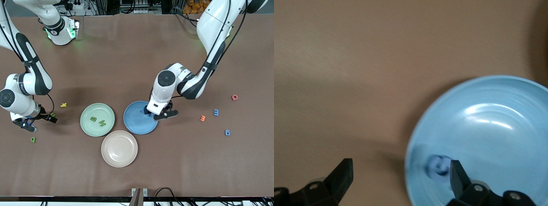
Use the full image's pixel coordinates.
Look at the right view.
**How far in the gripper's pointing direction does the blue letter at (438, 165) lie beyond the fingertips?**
28 mm

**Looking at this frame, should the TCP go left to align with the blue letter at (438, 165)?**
no

